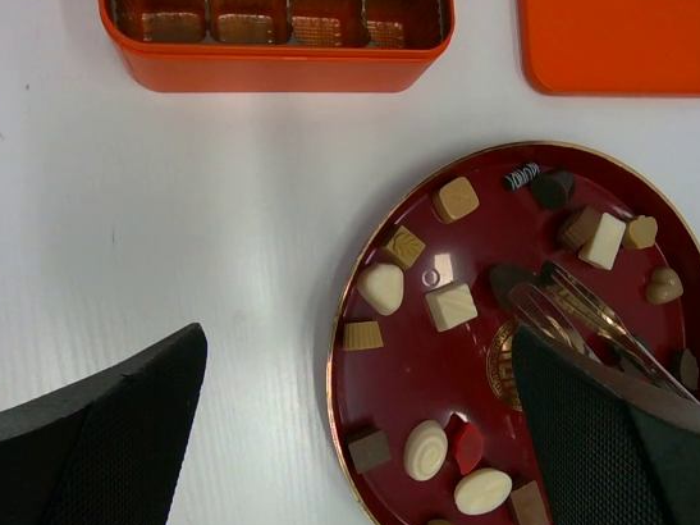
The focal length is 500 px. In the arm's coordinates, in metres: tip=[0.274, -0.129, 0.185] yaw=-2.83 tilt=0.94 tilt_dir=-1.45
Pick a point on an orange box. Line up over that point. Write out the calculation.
Orange box: pixel (273, 68)
Where the gripper would land: (291, 316)
Offset right in the image ~ -0.016 m
Offset up in the image ~ 0.137 m
Image right, in the arm's axes = (cos(yaw), sin(yaw)) = (cos(-2.83), sin(-2.83)) = (-0.952, -0.307)
Image up, in the arm's axes = (-sin(yaw), cos(yaw)) = (0.307, -0.952)
Move = offset right * image right + offset up * image up = -0.016 * (-0.952, -0.307) + 0.137 * (0.307, -0.952) = (0.057, -0.126) m
Goal = tip + move = (0.274, -0.129) + (0.057, -0.126) = (0.331, -0.255) m
Length of the move = sqrt(0.057**2 + (-0.126)**2) = 0.138 m
Lined up before moving (within 0.02 m)? 0.138 >= 0.02, so no
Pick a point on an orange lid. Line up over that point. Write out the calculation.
Orange lid: pixel (625, 26)
Where the gripper would land: (291, 316)
Offset right in the image ~ 0.248 m
Offset up in the image ~ 0.215 m
Image right, in the arm's axes = (cos(yaw), sin(yaw)) = (cos(-2.83), sin(-2.83)) = (-0.952, -0.307)
Image up, in the arm's axes = (-sin(yaw), cos(yaw)) = (0.307, -0.952)
Move = offset right * image right + offset up * image up = 0.248 * (-0.952, -0.307) + 0.215 * (0.307, -0.952) = (-0.170, -0.281) m
Goal = tip + move = (0.274, -0.129) + (-0.170, -0.281) = (0.104, -0.410) m
Length of the move = sqrt((-0.170)**2 + (-0.281)**2) = 0.328 m
Lined up before moving (within 0.02 m)? 0.328 >= 0.02, so no
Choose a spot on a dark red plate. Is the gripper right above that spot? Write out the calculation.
Dark red plate: pixel (407, 378)
Where the gripper would land: (291, 316)
Offset right in the image ~ 0.076 m
Offset up in the image ~ -0.042 m
Image right, in the arm's axes = (cos(yaw), sin(yaw)) = (cos(-2.83), sin(-2.83)) = (-0.952, -0.307)
Image up, in the arm's axes = (-sin(yaw), cos(yaw)) = (0.307, -0.952)
Move = offset right * image right + offset up * image up = 0.076 * (-0.952, -0.307) + (-0.042) * (0.307, -0.952) = (-0.085, 0.017) m
Goal = tip + move = (0.274, -0.129) + (-0.085, 0.017) = (0.189, -0.112) m
Length of the move = sqrt((-0.085)**2 + 0.017**2) = 0.087 m
Lined up (within 0.02 m)? 0.087 >= 0.02, so no
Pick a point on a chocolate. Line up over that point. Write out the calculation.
Chocolate: pixel (451, 306)
Where the gripper would land: (291, 316)
Offset right in the image ~ 0.100 m
Offset up in the image ~ 0.006 m
Image right, in the arm's axes = (cos(yaw), sin(yaw)) = (cos(-2.83), sin(-2.83)) = (-0.952, -0.307)
Image up, in the arm's axes = (-sin(yaw), cos(yaw)) = (0.307, -0.952)
Move = offset right * image right + offset up * image up = 0.100 * (-0.952, -0.307) + 0.006 * (0.307, -0.952) = (-0.093, -0.036) m
Goal = tip + move = (0.274, -0.129) + (-0.093, -0.036) = (0.181, -0.165) m
Length of the move = sqrt((-0.093)**2 + (-0.036)**2) = 0.100 m
Lined up before moving (within 0.02 m)? 0.100 >= 0.02, so no
